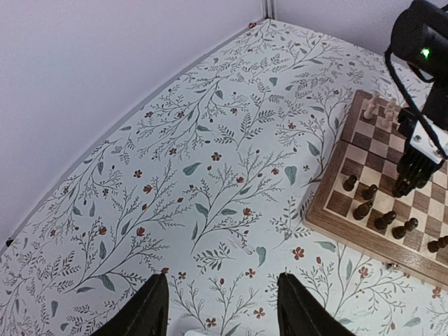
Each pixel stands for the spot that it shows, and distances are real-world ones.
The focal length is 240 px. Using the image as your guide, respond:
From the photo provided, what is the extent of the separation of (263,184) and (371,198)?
158 mm

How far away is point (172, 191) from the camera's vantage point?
1.228ft

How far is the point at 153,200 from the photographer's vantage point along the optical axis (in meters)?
0.37

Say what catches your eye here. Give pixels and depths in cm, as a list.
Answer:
- board (329,210): 28.8 cm

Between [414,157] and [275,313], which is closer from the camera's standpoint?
[414,157]

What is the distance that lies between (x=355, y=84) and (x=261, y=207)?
1.129 feet

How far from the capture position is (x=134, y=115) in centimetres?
49.3

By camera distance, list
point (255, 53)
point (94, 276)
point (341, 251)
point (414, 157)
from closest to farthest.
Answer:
point (414, 157)
point (341, 251)
point (94, 276)
point (255, 53)

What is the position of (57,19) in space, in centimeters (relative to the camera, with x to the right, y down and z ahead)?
(-28.7, -25.2, 29.4)

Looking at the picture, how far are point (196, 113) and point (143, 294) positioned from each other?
1.348ft

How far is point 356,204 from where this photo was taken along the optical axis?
0.931ft

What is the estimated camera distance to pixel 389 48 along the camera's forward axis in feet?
0.63

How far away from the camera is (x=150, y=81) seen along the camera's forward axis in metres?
0.52

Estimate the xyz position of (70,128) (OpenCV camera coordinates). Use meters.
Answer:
(-0.315, -0.076, 0.425)

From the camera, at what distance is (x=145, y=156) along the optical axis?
423 millimetres

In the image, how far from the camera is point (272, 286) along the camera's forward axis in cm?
27.3

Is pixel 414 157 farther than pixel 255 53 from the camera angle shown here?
No

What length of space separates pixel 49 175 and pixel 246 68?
50.5cm
